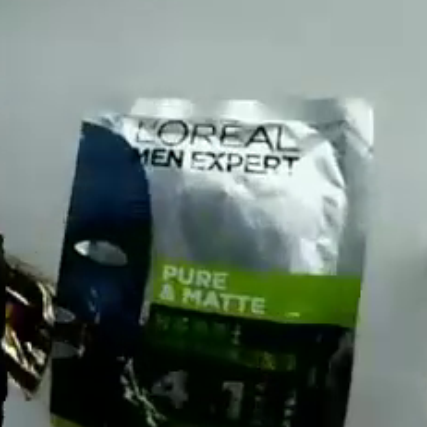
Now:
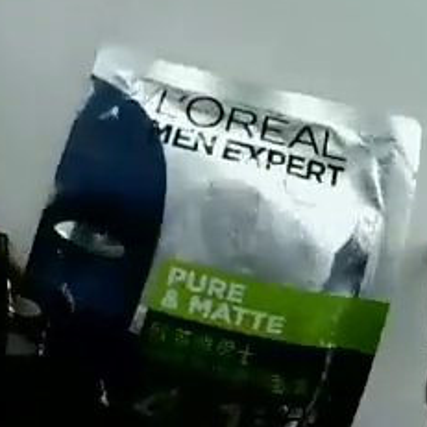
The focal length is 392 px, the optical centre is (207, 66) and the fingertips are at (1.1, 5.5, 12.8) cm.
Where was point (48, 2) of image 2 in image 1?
[47, 69]
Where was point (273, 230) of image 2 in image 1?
[241, 222]
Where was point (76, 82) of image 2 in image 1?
[75, 130]
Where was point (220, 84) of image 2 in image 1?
[192, 107]
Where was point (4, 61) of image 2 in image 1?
[20, 125]
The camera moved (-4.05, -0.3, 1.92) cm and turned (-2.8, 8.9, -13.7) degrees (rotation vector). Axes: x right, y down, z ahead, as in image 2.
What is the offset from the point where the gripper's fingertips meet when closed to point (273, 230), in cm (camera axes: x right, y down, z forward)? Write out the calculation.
In image 1: (241, 222)
Lens distortion: significant, but it mostly cancels in the depth
Corrected for the turn = (241, 222) rotated by (2.8, -8.9, 13.7) degrees = (145, 198)
Disparity in x = 145 - 273 = -128 px
Pixels from centre = 145 - 207 = -62 px
Depth = (focal length × move right - pixels from centre × move ahead) / disparity = (392 × (-4.05) - (-62) × 1.92) / (-128) = (-1587.6 - (-119.04)) / (-128) = -1468.56 / (-128) = 11.5 cm
Right of the camera ≈ 2.1 cm
Down from the camera ≈ 5.2 cm
Offset = (right, down, depth) - fingertips = (2.1, 5.2, 11.5) - (1.1, 5.5, 12.8) = (1.0, -0.3, -1.3) cm
Is that point where the fingertips would close? yes
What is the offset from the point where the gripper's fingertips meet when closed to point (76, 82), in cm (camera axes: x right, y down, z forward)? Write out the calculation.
In image 1: (75, 130)
Lens distortion: small
Corrected for the turn = (75, 130) rotated by (2.8, -8.9, 13.7) degrees = (-6, 72)
Disparity in x = -6 - 76 = -82 px
Pixels from centre = -6 - 207 = -213 px
Depth = (focal length × move right - pixels from centre × move ahead) / disparity = (392 × (-4.05) - (-213) × 1.92) / (-82) = (-1587.6 - (-408.96)) / (-82) = -1178.64 / (-82) = 14.4 cm
Right of the camera ≈ -5.0 cm
Down from the camera ≈ 0.6 cm
Offset = (right, down, depth) - fingertips = (-5.0, 0.6, 14.4) - (1.1, 5.5, 12.8) = (-6.1, -4.9, 1.6) cm
Is that point where the fingertips would close? no
